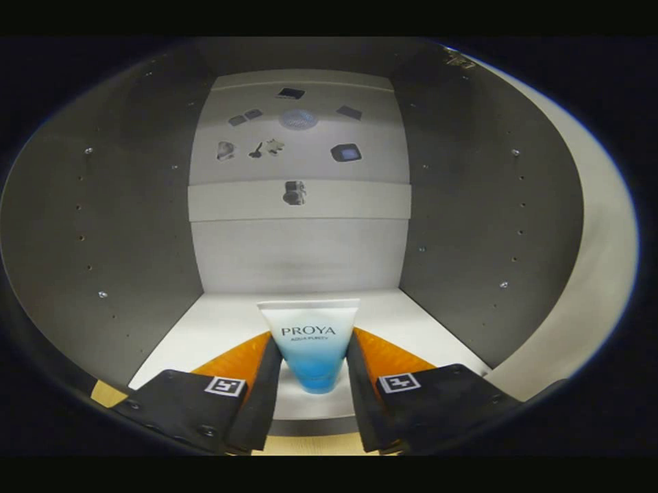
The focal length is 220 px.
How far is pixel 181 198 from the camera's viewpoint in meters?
0.290

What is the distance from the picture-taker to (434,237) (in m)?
0.294

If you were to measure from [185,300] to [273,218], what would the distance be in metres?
0.207

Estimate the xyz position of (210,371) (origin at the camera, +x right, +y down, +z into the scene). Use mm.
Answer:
(-54, 67, 78)

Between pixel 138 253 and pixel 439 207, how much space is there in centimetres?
38.4

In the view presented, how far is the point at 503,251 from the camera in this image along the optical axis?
17.0 cm

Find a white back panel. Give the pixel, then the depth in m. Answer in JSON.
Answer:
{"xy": [299, 253], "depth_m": 0.365}

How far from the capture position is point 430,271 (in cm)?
30.6

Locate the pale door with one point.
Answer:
[600, 226]

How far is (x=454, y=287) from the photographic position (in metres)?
0.249

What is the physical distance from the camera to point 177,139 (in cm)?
25.0

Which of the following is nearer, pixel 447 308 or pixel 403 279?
pixel 447 308

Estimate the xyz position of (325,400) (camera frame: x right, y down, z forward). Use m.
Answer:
(0.000, 0.158, 0.156)

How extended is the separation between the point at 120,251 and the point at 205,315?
17.6cm

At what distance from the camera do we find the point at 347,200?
0.357 m

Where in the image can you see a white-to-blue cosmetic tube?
(312, 342)

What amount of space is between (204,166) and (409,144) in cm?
34.8

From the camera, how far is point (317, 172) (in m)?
0.344

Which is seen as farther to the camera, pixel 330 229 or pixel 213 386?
pixel 330 229

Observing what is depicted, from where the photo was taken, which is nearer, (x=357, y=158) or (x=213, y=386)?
(x=213, y=386)
